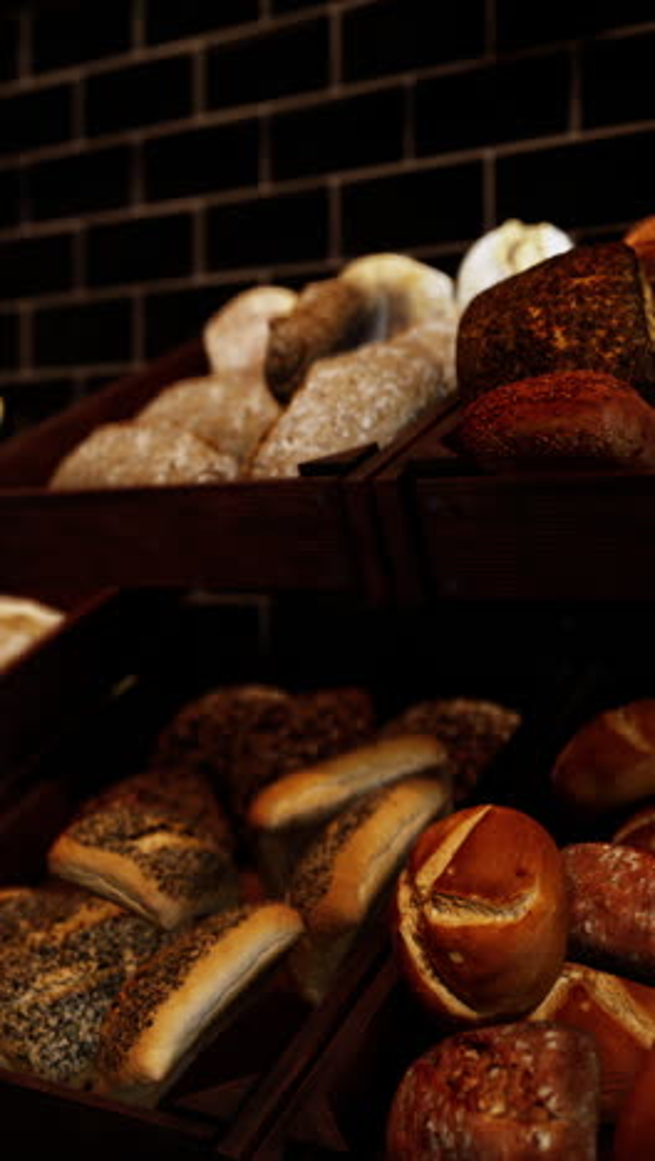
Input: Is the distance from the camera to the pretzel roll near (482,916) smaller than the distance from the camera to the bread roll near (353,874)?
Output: Yes
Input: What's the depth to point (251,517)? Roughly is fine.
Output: 0.77 metres
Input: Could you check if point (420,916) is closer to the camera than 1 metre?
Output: Yes
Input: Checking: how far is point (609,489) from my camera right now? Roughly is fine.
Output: 0.67 metres
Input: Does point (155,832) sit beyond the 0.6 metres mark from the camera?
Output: Yes
